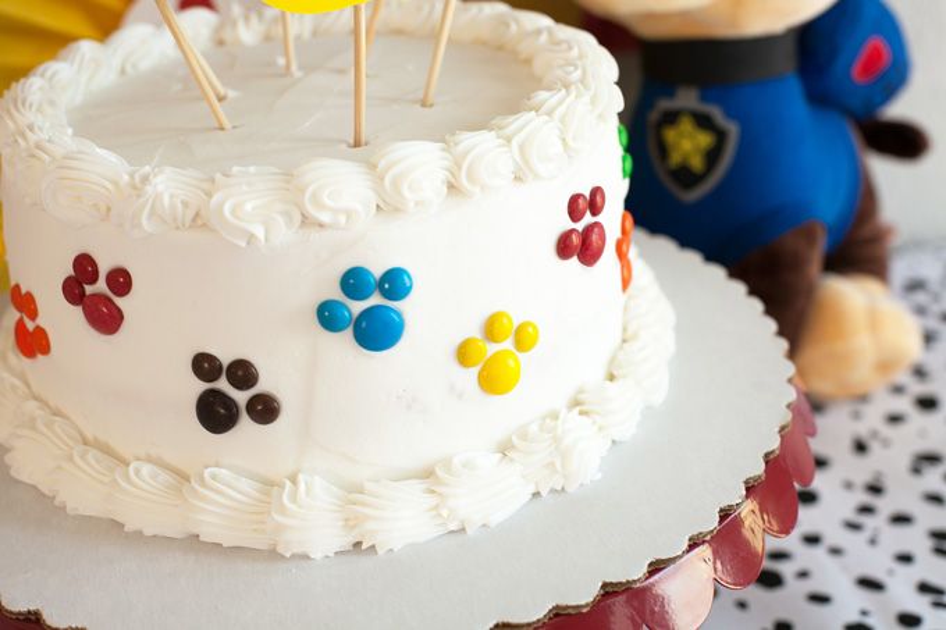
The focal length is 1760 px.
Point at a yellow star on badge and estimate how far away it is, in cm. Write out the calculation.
Location: (687, 143)
Opposite edges: (678, 117), (700, 174)
Size in the image = sqrt((700 - 678)**2 + (174 - 117)**2) = 61 px
Real size ~ 2.3 cm
Depth = focal length * real size / size in the image = 1760 * 2.3 / 61 = 66.4 cm
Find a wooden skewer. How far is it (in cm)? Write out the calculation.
Location: (288, 43)
Opposite edges: (285, 11), (291, 75)
Size in the image = sqrt((291 - 285)**2 + (75 - 11)**2) = 64 px
Real size ~ 1.9 cm
Depth = focal length * real size / size in the image = 1760 * 1.9 / 64 = 52.2 cm
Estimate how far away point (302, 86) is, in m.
0.519
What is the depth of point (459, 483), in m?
0.472
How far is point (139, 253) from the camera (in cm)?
45.6
